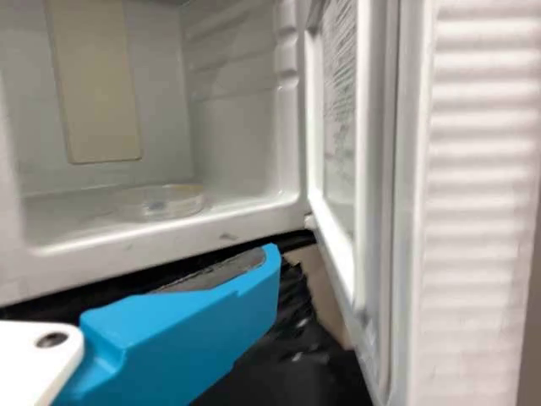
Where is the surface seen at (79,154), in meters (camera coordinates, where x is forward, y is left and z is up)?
(0.520, 0.259, 0.065)

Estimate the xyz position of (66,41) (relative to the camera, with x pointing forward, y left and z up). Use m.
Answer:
(0.485, 0.258, 0.204)

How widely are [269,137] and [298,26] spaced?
0.409 feet

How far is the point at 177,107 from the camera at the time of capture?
586mm

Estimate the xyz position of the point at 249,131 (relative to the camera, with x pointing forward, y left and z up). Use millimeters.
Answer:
(483, 26, 90)

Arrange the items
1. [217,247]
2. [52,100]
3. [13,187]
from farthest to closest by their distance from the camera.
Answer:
[52,100] > [217,247] > [13,187]

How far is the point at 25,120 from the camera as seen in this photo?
0.479 metres

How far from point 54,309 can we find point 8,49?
34.3 centimetres

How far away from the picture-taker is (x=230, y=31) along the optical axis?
0.480m

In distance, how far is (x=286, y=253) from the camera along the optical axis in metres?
0.422

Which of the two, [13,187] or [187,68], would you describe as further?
[187,68]

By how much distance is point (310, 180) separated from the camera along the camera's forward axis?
0.415 m

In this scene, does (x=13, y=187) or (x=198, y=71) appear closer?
(x=13, y=187)

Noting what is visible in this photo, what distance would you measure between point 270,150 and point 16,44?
0.332 meters

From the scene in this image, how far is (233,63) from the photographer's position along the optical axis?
48.6cm

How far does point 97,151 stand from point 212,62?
0.661 feet

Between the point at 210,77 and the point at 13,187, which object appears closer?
the point at 13,187

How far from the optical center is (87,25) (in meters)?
0.496

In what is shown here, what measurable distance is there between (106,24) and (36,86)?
12.3cm

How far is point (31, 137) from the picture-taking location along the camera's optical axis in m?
0.486

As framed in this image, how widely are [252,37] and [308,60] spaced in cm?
10.2

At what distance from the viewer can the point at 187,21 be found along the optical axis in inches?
21.64

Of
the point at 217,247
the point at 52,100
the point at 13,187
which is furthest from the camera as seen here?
the point at 52,100
